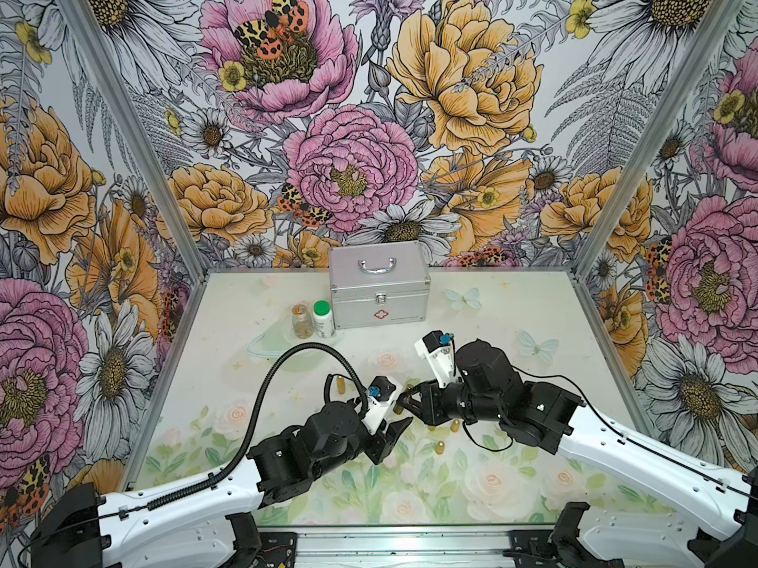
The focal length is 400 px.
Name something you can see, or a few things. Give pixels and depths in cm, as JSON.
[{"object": "white bottle green cap", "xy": [322, 310], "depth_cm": 101.7}, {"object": "clear jar brown contents", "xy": [302, 324], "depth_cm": 105.5}]
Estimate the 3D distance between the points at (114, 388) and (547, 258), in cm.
122.3
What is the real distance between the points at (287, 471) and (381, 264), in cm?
60.1
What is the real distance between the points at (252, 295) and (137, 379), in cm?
36.7
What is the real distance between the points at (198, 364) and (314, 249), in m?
0.462
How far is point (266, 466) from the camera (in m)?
0.550
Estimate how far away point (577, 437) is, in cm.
49.1
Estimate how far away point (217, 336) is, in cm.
108.6
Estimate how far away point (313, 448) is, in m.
0.548
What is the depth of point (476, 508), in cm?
80.9
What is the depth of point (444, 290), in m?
1.200
